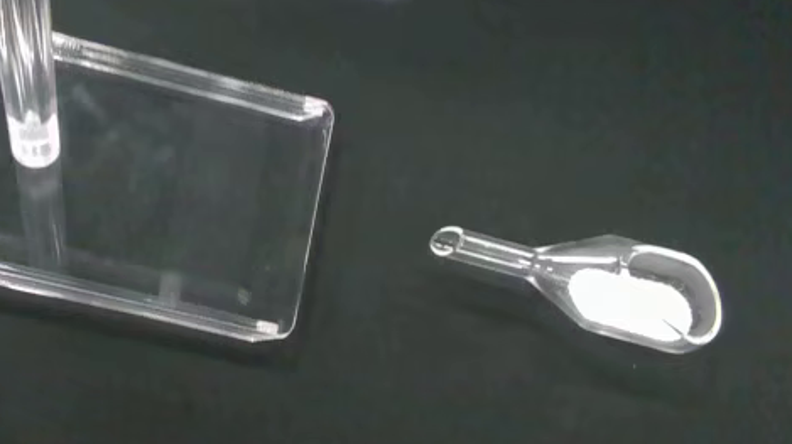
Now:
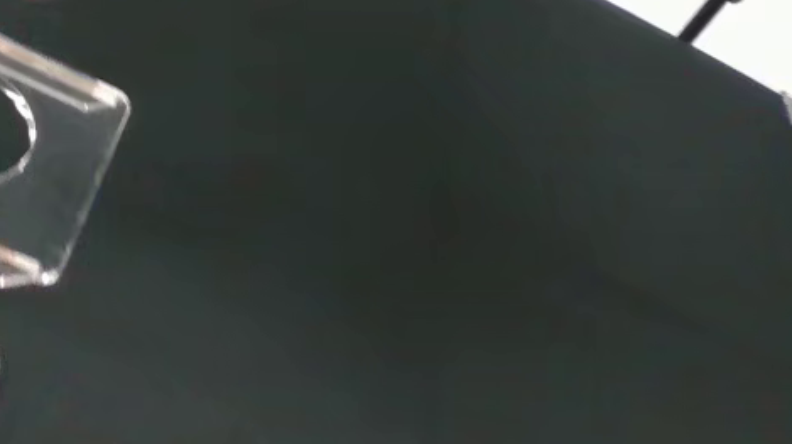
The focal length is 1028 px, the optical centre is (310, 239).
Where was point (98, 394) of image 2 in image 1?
[454, 149]
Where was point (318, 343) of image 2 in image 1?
[709, 67]
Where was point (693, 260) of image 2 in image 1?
out of view
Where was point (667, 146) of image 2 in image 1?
out of view
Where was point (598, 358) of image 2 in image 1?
out of view
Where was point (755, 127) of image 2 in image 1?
out of view
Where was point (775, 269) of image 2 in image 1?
out of view
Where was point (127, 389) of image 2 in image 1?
[486, 141]
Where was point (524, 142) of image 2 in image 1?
out of view
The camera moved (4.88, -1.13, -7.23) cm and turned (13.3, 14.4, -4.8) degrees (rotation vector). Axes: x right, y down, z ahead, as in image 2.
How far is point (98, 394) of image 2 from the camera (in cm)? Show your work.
Same point in image 1: (454, 149)
Lens distortion: small
With the camera's turn undone = (454, 149) rotated by (-13.3, -14.4, 4.8) degrees = (190, 391)
Parallax in x = 190 - 98 = 92 px
Pixels from centre = 190 - 310 = -120 px
Depth = (focal length * move right - pixels from centre * move ahead) / parallax = (1028 * 4.88 - (-120) * (-7.23)) / 92 = (5016.64 - 867.6) / 92 = 4149.04 / 92 = 45.1 cm
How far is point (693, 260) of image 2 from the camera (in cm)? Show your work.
Same point in image 1: out of view, so can't triangulate
Depth by eye: about 73.6 cm
